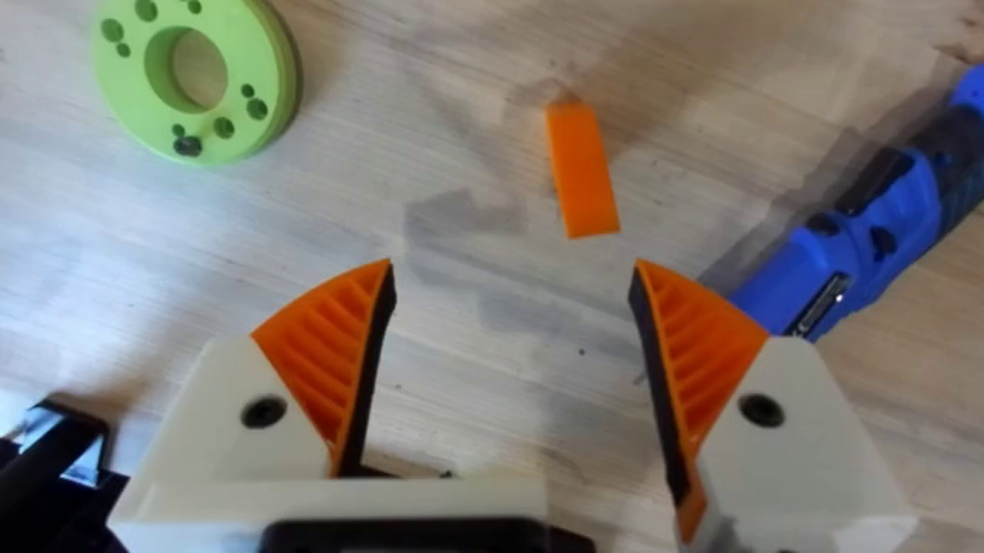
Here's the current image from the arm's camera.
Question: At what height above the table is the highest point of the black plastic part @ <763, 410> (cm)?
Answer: 20.9

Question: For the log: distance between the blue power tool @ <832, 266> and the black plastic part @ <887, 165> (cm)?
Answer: 5.2

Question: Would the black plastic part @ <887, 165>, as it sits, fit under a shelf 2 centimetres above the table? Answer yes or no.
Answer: No

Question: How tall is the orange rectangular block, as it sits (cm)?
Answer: 8.9

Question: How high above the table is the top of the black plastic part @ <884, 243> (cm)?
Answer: 4.2

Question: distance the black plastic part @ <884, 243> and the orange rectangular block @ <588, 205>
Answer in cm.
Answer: 15.1

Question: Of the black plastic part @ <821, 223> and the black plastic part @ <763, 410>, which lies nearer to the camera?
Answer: black plastic part @ <763, 410>

